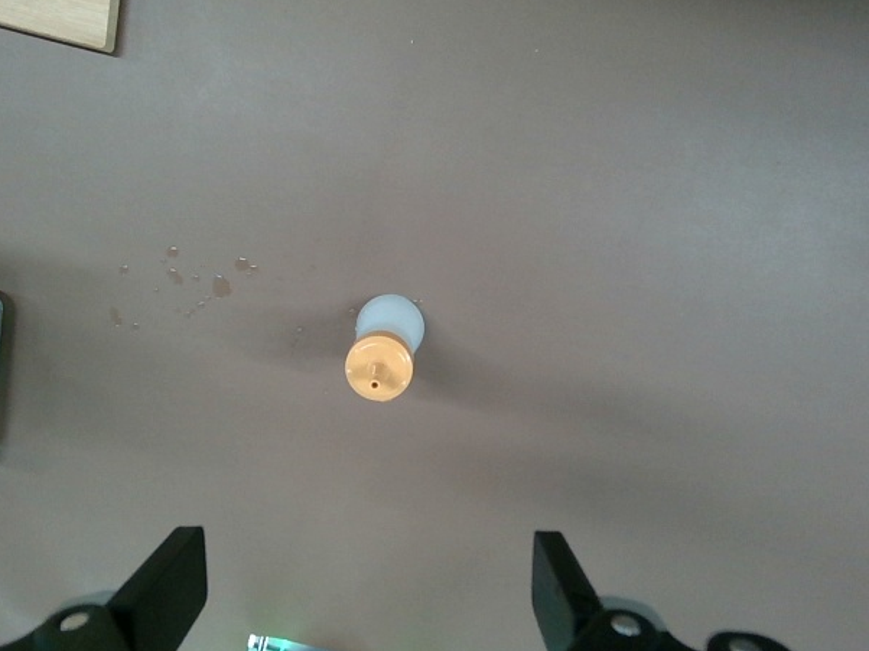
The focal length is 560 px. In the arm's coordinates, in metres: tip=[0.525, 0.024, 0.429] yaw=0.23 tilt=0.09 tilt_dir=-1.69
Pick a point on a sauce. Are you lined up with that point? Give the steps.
Sauce: at (380, 355)
Spot straight below the gripper: (404, 342)
Error right in the image ~ -0.018 m
Error up in the image ~ -0.007 m
Image right, in the arm's axes = (cos(yaw), sin(yaw)) = (cos(0.23), sin(0.23)) = (0.974, 0.228)
Image up, in the arm's axes = (-sin(yaw), cos(yaw)) = (-0.228, 0.974)
Move = error right * image right + error up * image up = -0.018 * (0.974, 0.228) + (-0.007) * (-0.228, 0.974) = (-0.016, -0.011) m
New position = tip + move = (0.525, 0.024) + (-0.016, -0.011) = (0.509, 0.013) m
Distance to move = sqrt((-0.016)**2 + (-0.011)**2) = 0.019 m
Lined up (within 0.02 m)? 0.019 < 0.02, so yes
